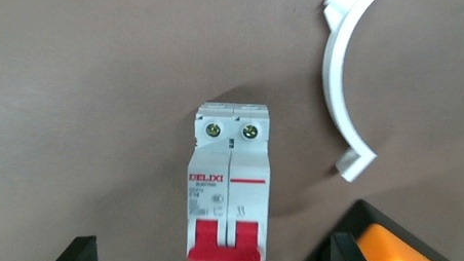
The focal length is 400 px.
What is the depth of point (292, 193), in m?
0.237
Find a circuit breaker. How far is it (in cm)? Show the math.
Pixel: (229, 182)
Opposite edges: (186, 184), (269, 187)
Size in the image = sqrt((269 - 186)^2 + (187 - 184)^2) = 83 px
Actual size: about 3.5 cm
Distance = focal length * actual size / size in the image = 400 * 3.5 / 83 = 16.9 cm
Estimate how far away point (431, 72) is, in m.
0.220
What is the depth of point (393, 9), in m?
0.214
